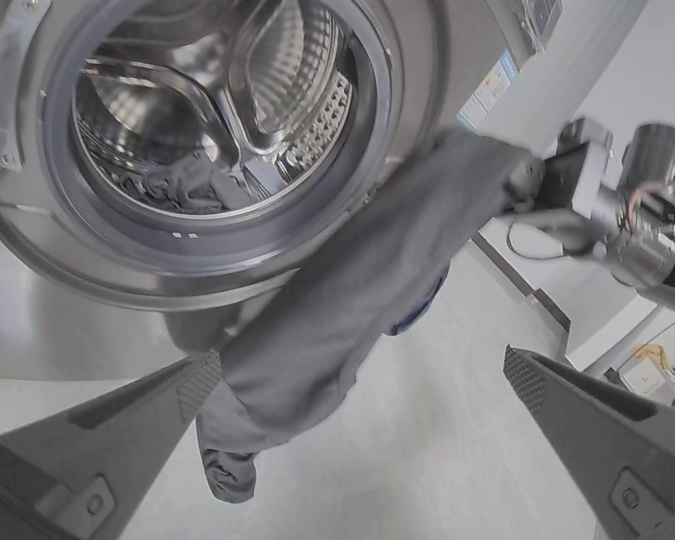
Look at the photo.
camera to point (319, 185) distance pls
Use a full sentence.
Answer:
The camera sees point (319, 185) at a depth of 15.1 inches.
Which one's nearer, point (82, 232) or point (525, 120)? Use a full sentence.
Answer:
Looking at point (82, 232) and point (525, 120), what sits nearer the lens is point (82, 232).
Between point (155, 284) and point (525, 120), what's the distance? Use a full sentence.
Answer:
Going straight from point (155, 284) to point (525, 120) covers 77.7 inches.
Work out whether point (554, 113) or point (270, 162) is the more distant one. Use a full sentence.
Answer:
Of point (554, 113) and point (270, 162), the camera is farther from point (554, 113).
